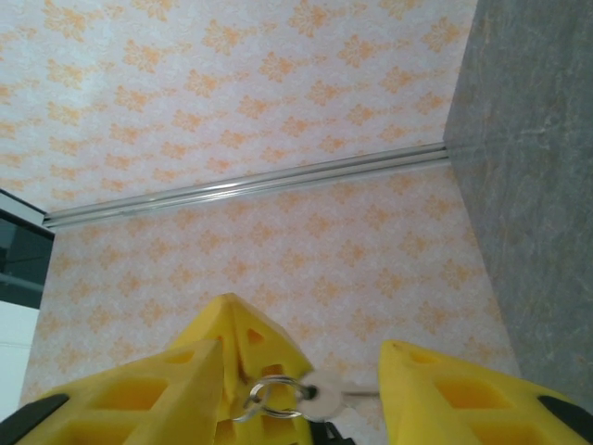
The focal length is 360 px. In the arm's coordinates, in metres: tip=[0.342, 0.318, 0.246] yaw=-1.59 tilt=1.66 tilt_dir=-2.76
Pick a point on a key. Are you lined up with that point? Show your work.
Key: at (321, 401)
Going straight down, the gripper lands: right of the picture
Error right in the picture ≈ 0.034 m (measured in the arm's xy plane; from this camera angle, the point appears left of the landing spot)
Error up in the picture ≈ 0.003 m
Picture right, in the arm's axes = (cos(yaw), sin(yaw)) = (cos(-1.59), sin(-1.59)) = (-0.019, -1.000)
Picture up, in the arm's axes = (-sin(yaw), cos(yaw)) = (1.000, -0.019)
Move = error right × picture right + error up × picture up = 0.034 × (-0.019, -1.000) + 0.003 × (1.000, -0.019) = (0.002, -0.034) m
Goal = tip + move = (0.342, 0.318) + (0.002, -0.034) = (0.344, 0.284) m
Length of the move = √(0.002² + (-0.034)²) = 0.034 m
Lined up (within 0.02 m)? 0.034 ≥ 0.02, so no
